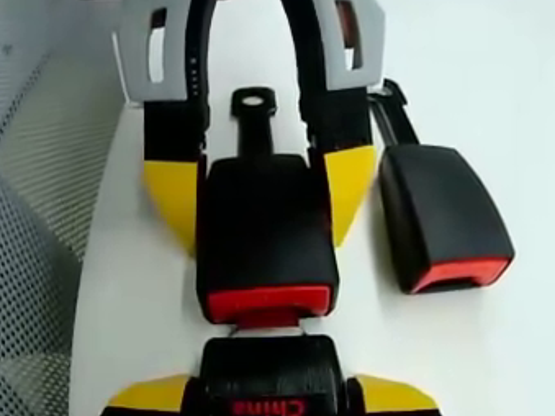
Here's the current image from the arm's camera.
So which is further, the point at column 267, row 289 or the point at column 121, row 135? -> point at column 121, row 135
How far back from the point at column 141, row 4 is the point at column 205, row 59 along the optical axis (centimeters)? Digits only. -> 2.8
Q: distance between the point at column 380, row 392 and the point at column 121, row 135 (centimeters)? Digits only. -> 20.4
Next, the distance between the point at column 205, row 59 and the point at column 141, row 4. Use centimeters. Digits only. -> 3.5
camera to the point at column 292, row 171 distance pls
Use centimeters. Digits only. -> 15.8
